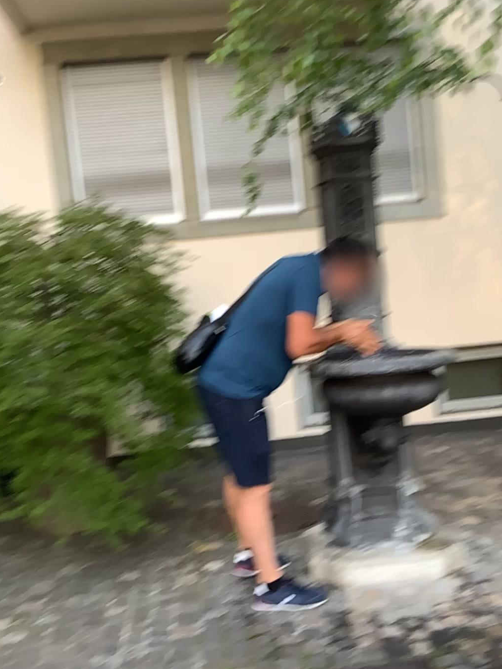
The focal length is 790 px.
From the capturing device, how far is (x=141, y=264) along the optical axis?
439 cm

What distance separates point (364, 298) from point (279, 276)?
23.6 inches

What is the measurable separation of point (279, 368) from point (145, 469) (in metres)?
1.30

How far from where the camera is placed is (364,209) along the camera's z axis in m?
3.66

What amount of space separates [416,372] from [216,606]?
133 centimetres

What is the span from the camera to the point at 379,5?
2966 millimetres

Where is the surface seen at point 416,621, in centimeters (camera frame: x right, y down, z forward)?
(66, 114, 311)

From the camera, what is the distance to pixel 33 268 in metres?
4.00

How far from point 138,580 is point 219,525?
788 mm

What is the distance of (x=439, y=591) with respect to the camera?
11.0 feet

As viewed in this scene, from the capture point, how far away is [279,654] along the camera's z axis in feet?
9.72

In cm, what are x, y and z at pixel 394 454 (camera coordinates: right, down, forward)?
(65, 54, 359)

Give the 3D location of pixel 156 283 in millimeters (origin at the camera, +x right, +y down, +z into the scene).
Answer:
(-516, -279, 4358)

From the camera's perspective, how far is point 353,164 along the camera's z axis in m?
3.63

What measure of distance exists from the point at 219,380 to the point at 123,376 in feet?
3.51

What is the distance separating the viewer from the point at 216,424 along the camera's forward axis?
3319mm

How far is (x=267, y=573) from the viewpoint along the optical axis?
11.1 ft
